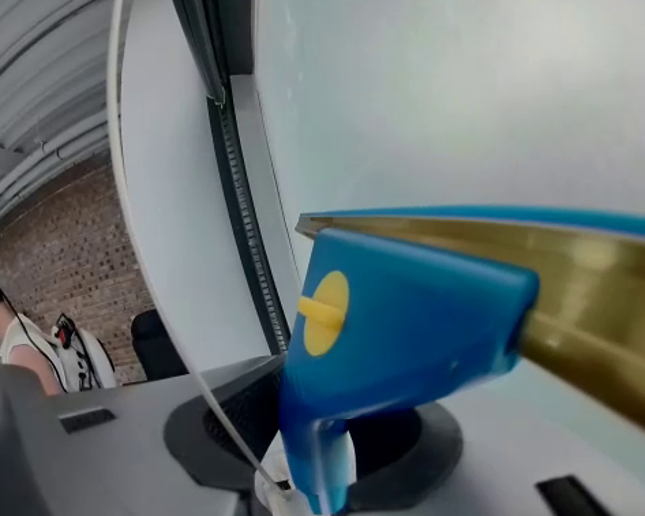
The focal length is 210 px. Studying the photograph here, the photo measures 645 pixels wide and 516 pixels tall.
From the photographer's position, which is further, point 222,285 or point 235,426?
point 222,285

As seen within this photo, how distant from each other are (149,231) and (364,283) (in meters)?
0.522

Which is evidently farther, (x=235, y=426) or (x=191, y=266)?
(x=191, y=266)

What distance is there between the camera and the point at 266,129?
32.9 cm

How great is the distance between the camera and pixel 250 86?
1.039ft

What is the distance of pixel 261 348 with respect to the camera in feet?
1.634

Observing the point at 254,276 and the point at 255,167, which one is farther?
the point at 254,276

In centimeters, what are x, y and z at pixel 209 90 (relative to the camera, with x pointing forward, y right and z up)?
(30.0, -21.3, 31.8)

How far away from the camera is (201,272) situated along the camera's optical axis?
16.98 inches

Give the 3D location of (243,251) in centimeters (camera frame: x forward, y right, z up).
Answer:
(41.5, -16.5, 1.3)

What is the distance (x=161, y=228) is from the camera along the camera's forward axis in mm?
392

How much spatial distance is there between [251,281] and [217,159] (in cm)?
26.7

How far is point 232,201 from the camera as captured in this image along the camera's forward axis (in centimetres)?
38.6

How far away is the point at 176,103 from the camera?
0.345m

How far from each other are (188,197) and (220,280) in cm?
19.9

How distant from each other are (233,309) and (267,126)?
1.310ft

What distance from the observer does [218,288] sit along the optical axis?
448 mm
